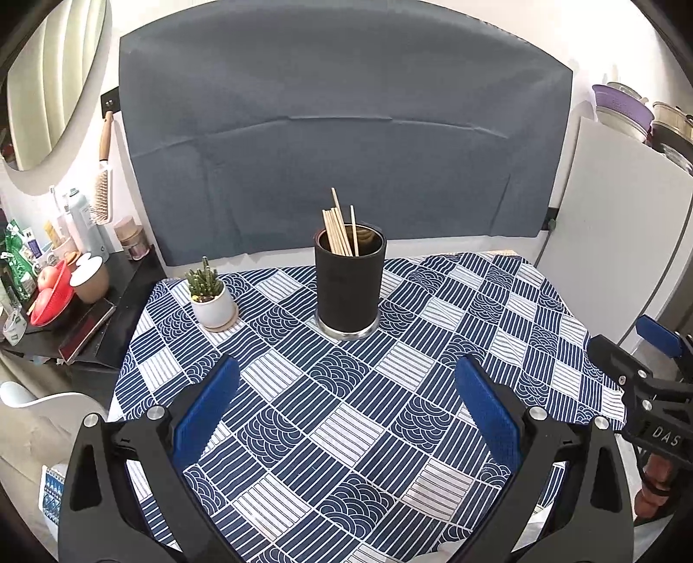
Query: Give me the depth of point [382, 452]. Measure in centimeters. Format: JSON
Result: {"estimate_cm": 30.2}
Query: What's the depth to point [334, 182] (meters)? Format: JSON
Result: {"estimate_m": 0.559}
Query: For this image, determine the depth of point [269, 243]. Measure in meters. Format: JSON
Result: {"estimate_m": 0.630}
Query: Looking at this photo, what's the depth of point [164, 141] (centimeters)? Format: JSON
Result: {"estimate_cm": 41.3}
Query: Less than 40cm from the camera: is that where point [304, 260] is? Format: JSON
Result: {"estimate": false}
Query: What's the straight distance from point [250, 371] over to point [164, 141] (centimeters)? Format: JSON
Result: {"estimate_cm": 50.4}
